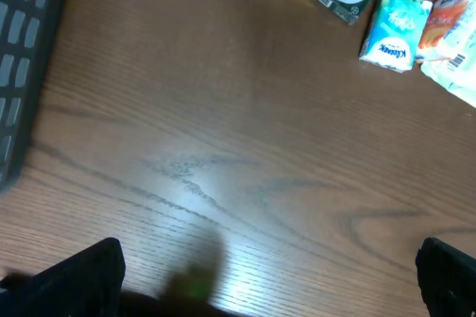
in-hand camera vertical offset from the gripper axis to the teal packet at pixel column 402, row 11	6.0cm up
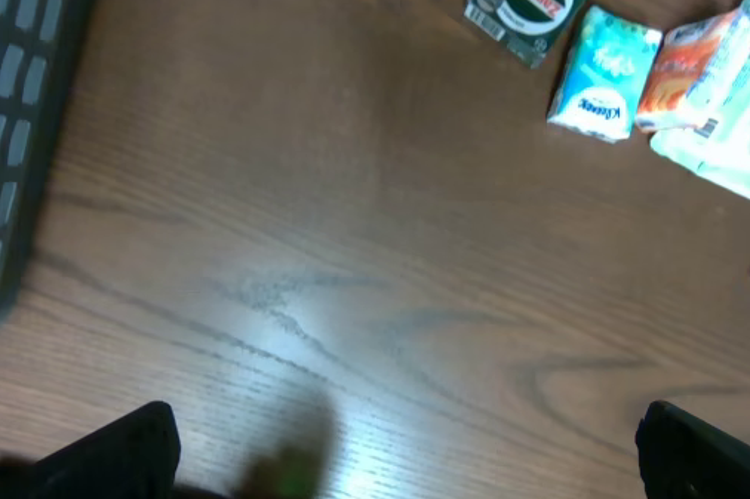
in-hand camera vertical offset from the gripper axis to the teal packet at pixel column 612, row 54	5.6cm up
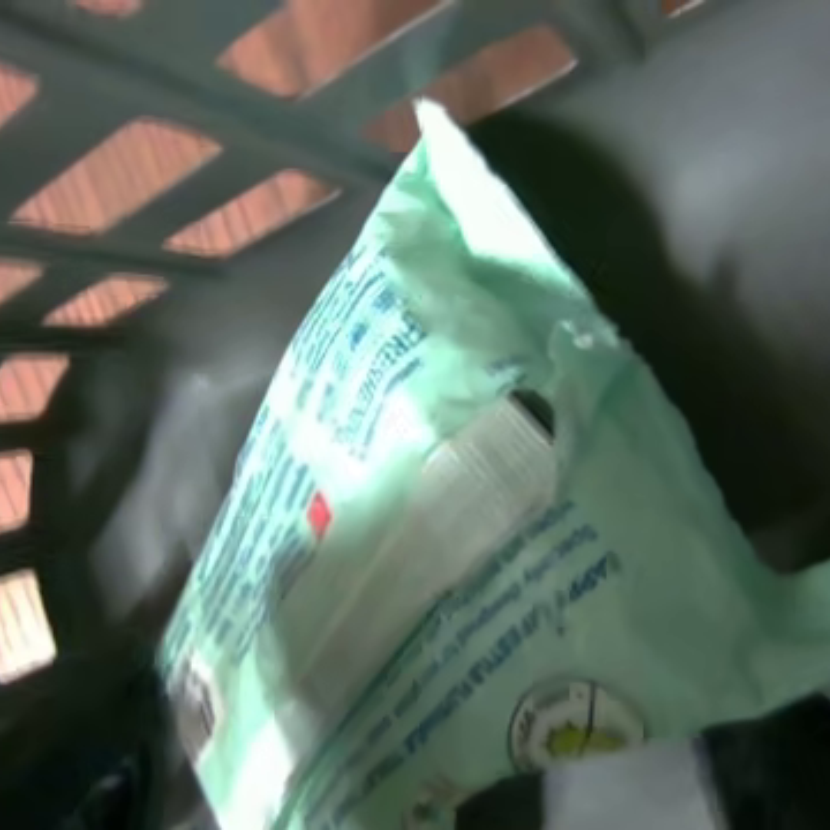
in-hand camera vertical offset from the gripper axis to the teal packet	2.6cm up
